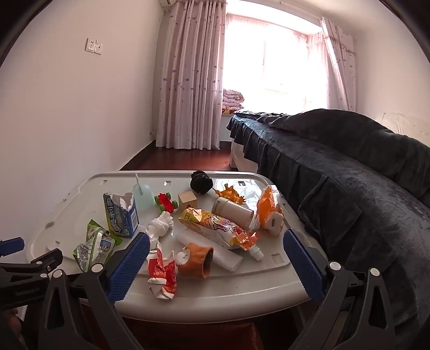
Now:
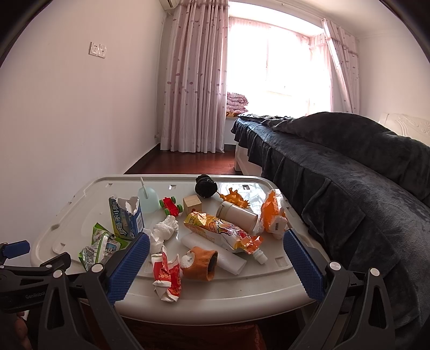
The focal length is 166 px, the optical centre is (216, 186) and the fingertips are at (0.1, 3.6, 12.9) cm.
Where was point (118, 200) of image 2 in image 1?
[113, 196]
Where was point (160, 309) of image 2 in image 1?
[156, 307]
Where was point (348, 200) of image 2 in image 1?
[345, 197]
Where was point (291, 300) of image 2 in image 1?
[288, 297]
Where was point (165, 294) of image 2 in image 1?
[161, 292]
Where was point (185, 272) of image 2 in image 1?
[180, 269]
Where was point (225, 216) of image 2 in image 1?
[220, 212]
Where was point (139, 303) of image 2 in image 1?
[134, 301]
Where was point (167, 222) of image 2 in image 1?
[162, 218]
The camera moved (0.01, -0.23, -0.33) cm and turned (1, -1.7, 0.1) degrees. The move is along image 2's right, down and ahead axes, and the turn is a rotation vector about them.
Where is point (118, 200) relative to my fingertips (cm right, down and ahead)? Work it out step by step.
Same point in image 1: (113, 196)
Lens distortion: too large to triangulate
Estimated depth ≈ 26.9 cm
Right of the camera ≈ -18.3 cm
Down from the camera ≈ 2.6 cm
Offset = (right, down, depth) - fingertips = (-18.3, 2.6, 26.9) - (0.1, 3.6, 12.9) = (-18.4, -1.0, 14.0) cm
Is that point where the fingertips would close? no
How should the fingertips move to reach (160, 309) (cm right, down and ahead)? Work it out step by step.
Same point in image 1: (156, 307)
Lens distortion: too large to triangulate
Estimated depth ≈ 16.7 cm
Right of the camera ≈ -7.5 cm
Down from the camera ≈ 16.5 cm
Offset = (right, down, depth) - fingertips = (-7.5, 16.5, 16.7) - (0.1, 3.6, 12.9) = (-7.6, 12.9, 3.8) cm
Is that point where the fingertips would close? no
